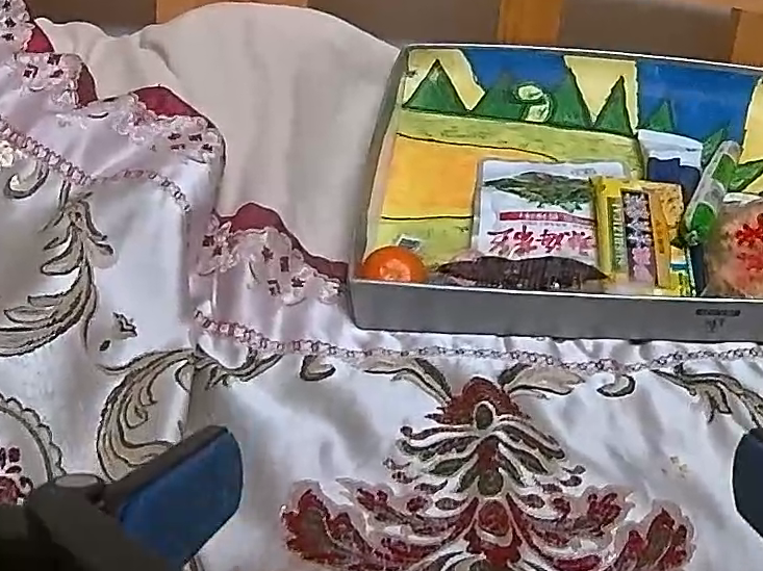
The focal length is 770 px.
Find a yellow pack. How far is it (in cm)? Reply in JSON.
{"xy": [635, 234], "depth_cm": 41.6}
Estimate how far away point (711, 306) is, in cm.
37.0
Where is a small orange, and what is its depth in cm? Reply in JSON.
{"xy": [392, 265], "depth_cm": 38.5}
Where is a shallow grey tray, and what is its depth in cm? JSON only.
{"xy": [651, 322], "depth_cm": 37.6}
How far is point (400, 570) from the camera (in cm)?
24.6
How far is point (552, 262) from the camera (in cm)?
39.5
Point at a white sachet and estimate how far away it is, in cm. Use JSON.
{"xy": [536, 224], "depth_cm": 43.3}
